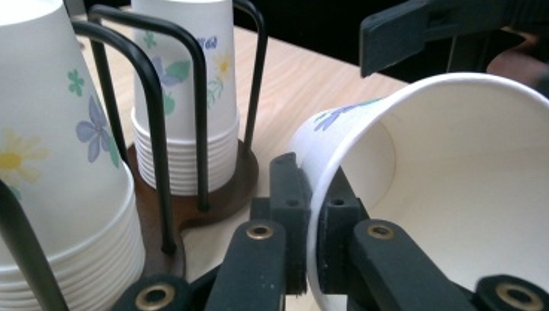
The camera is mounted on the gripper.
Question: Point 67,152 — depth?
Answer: about 0.106 m

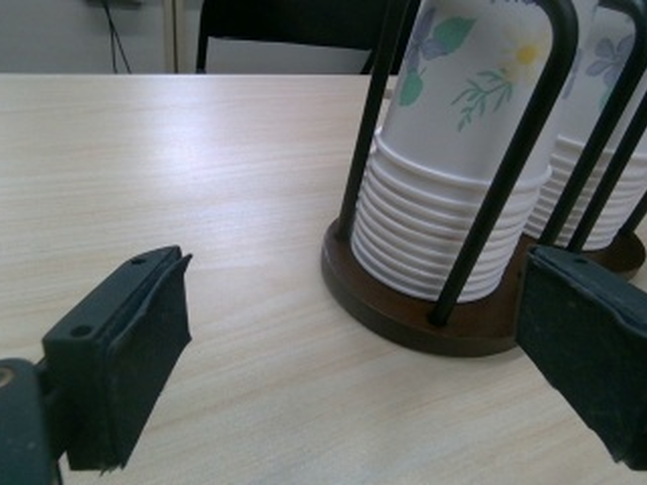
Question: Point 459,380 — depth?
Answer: about 0.170 m

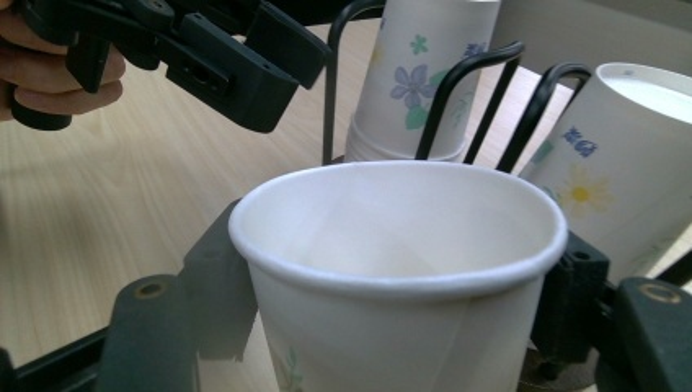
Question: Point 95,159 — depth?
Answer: about 0.267 m

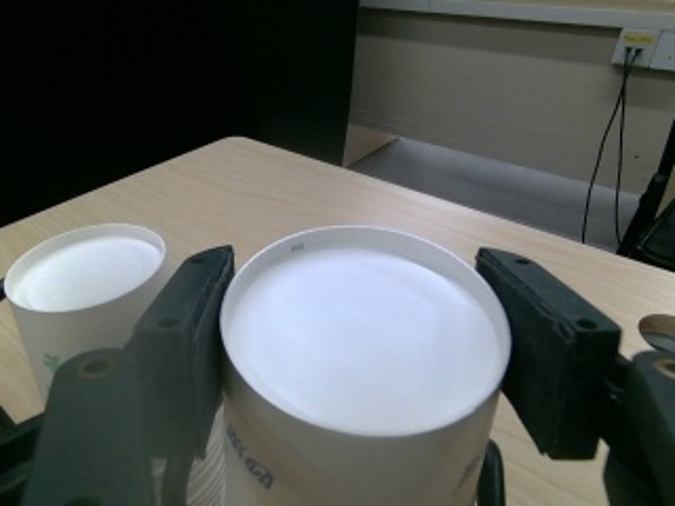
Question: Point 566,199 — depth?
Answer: about 1.446 m

